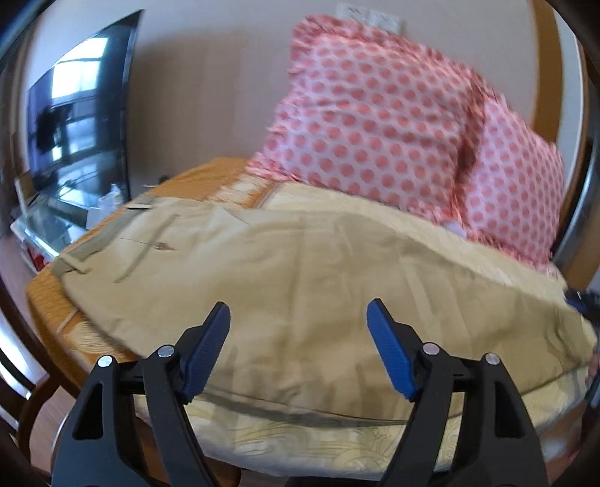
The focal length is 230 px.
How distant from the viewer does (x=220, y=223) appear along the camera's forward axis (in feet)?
0.806

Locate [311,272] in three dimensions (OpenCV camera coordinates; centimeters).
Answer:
(1.1, 2.6, 21.6)

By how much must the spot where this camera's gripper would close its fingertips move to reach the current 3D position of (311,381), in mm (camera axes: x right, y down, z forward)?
(7, 51, -3)

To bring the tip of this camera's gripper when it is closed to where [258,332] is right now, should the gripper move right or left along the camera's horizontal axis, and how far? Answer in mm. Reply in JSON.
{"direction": "left", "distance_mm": 28}

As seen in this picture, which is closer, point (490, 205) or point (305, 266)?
point (305, 266)

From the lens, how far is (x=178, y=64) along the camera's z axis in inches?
18.35

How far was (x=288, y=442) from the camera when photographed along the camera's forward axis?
97 mm

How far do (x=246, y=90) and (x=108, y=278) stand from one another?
0.562 meters

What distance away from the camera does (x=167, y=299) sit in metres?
0.154

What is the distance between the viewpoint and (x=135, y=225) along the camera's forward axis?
22.1 centimetres

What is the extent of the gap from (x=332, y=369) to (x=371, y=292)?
94 millimetres

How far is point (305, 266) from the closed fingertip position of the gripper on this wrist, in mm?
92

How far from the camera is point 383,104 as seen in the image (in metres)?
0.387

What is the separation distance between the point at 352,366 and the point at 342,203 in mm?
304

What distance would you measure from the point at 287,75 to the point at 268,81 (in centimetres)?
5.3

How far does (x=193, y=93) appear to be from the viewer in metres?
0.516

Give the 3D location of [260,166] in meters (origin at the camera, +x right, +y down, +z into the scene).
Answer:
(-0.087, -0.173, 0.490)

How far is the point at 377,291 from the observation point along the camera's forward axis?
21.3 centimetres

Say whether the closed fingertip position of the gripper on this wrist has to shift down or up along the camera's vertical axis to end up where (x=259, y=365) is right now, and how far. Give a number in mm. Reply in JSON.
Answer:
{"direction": "down", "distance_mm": 42}

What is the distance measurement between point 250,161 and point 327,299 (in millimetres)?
412

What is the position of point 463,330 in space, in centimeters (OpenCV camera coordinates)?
(16.8, 8.8, 18.2)

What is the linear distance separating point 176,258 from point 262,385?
137mm

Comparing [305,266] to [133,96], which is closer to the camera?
[305,266]

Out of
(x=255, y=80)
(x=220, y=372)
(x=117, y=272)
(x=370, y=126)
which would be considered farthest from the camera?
(x=255, y=80)

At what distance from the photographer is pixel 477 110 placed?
380mm

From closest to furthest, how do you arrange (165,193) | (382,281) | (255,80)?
1. (382,281)
2. (165,193)
3. (255,80)

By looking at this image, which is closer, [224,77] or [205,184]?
[205,184]
